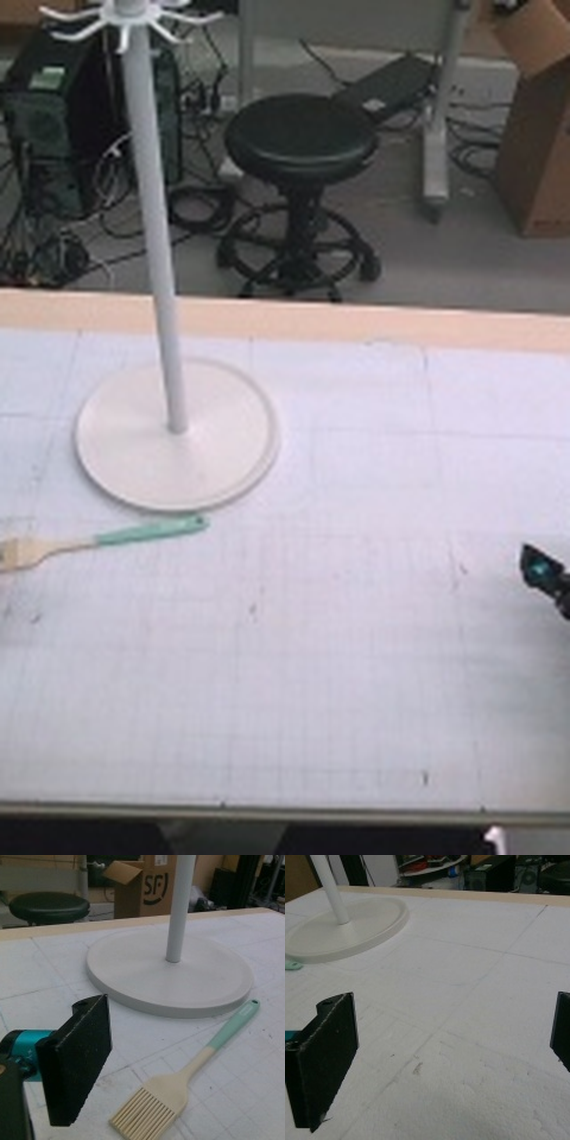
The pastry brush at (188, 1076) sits 7.5 in from the camera.
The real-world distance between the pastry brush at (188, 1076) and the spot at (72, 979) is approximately 6.6 in.
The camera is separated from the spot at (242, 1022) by 9.8 in.
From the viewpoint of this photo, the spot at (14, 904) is 43.5 in away.
